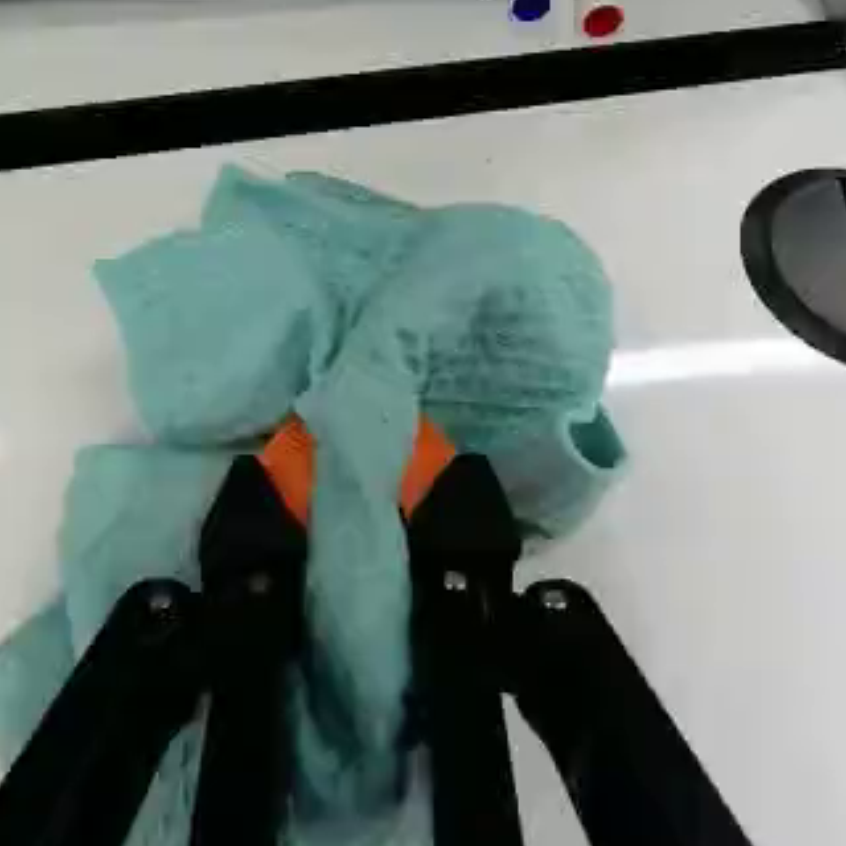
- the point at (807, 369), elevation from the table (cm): 0.0
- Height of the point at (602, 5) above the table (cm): 1.9
